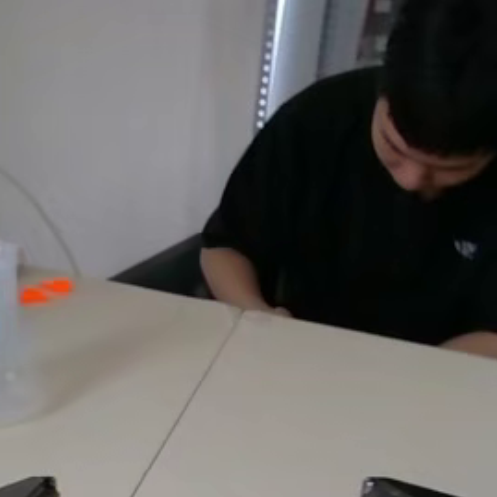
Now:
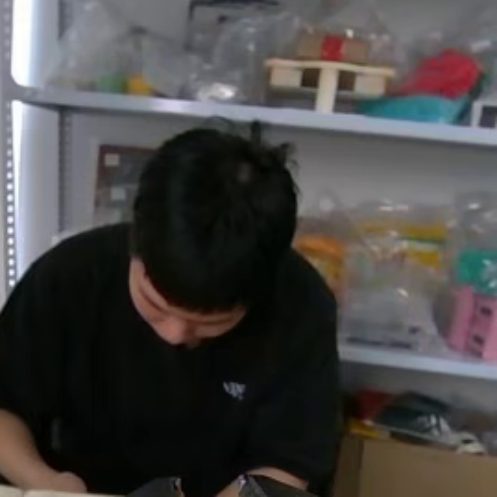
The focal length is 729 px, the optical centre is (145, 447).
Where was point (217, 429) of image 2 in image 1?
[440, 287]
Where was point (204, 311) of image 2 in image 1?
[442, 154]
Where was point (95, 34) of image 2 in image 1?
out of view
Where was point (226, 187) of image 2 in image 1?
[490, 23]
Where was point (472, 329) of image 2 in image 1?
out of view
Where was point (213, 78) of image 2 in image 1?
out of view
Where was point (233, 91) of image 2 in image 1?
out of view
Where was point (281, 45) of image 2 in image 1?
out of view
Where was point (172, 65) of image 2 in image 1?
out of view
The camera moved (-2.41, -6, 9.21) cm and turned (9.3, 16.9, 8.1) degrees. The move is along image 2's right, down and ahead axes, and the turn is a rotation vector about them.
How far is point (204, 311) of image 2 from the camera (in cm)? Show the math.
Same point in image 1: (442, 154)
Lens distortion: too large to triangulate
Depth by eye ≈ 80.3 cm
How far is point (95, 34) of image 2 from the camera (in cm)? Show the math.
Same point in image 1: out of view, so can't triangulate
Depth by eye ≈ 145.9 cm
